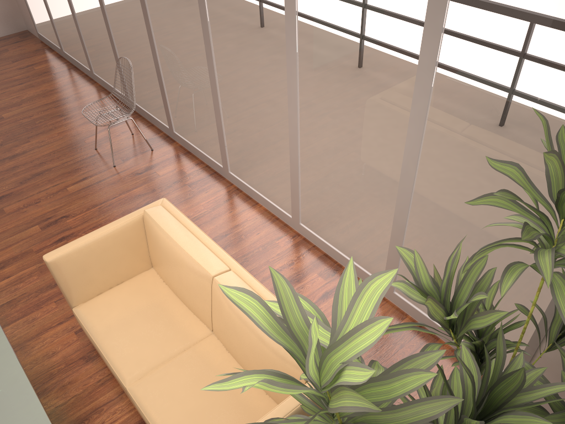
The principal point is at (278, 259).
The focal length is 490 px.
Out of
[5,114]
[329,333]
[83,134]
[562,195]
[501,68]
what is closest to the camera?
[329,333]

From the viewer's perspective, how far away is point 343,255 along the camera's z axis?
3783 millimetres

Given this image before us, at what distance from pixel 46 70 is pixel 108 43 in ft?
6.21

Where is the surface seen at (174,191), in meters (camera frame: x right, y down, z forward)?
(-1.00, -0.65, 4.68)

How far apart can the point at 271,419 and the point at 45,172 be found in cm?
447

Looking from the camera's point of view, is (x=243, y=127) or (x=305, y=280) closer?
(x=305, y=280)

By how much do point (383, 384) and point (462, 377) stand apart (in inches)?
29.7

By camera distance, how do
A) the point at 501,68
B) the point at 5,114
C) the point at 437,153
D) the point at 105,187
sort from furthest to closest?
the point at 5,114, the point at 105,187, the point at 437,153, the point at 501,68

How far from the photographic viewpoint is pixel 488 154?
2.35 metres

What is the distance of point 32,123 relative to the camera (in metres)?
5.75

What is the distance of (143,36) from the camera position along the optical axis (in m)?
4.69

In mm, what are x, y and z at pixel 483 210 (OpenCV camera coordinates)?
(1063, -256, 2530)

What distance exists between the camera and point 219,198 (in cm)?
457

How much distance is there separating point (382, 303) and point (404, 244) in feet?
1.97

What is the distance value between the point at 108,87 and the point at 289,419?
5.85m

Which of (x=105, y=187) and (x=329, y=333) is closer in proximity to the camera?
(x=329, y=333)

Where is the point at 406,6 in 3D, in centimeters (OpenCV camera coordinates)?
(60, -120, 231)

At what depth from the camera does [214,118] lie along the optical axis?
4.37 m

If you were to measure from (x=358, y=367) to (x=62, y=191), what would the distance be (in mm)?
4529

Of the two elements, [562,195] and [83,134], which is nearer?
[562,195]

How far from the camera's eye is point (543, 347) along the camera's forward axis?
8.76 feet

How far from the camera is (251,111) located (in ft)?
12.6

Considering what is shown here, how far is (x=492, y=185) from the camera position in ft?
7.92
